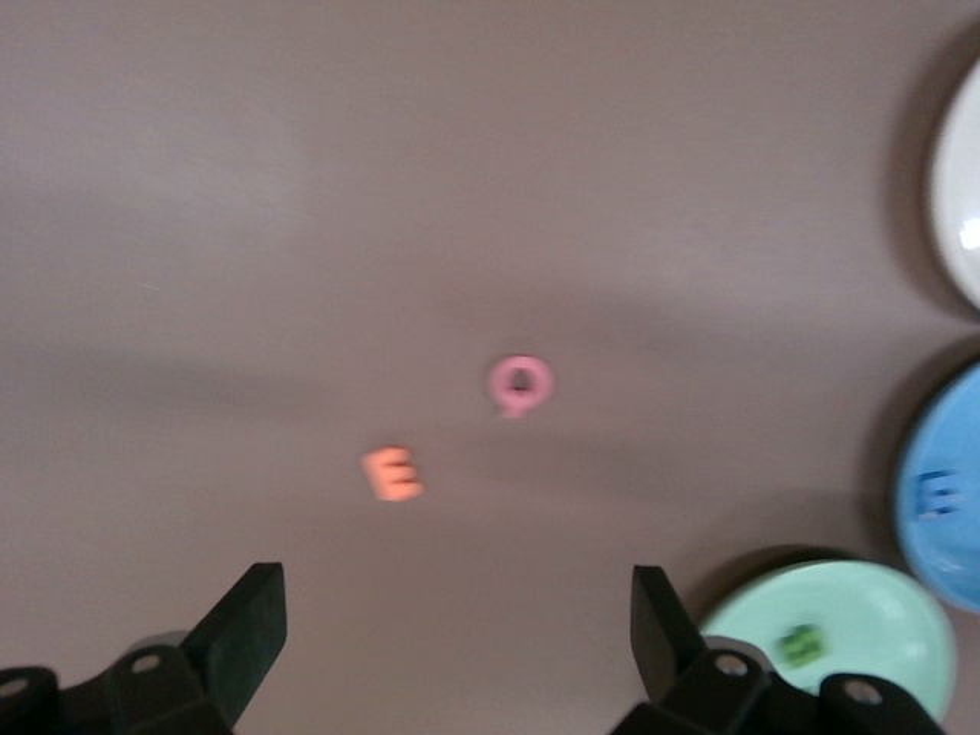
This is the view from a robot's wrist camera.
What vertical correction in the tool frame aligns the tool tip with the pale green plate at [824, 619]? down 5.4 in
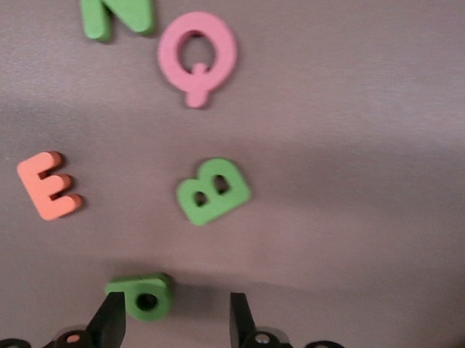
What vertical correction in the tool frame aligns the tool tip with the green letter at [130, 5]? up 5.7 in
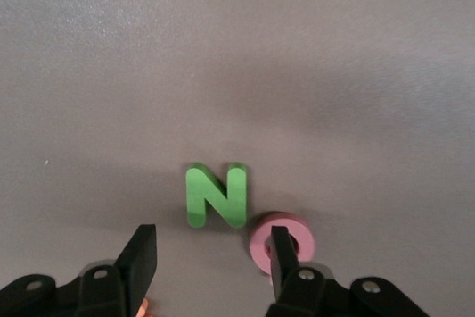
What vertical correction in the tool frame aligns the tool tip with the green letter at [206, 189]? up 1.1 in
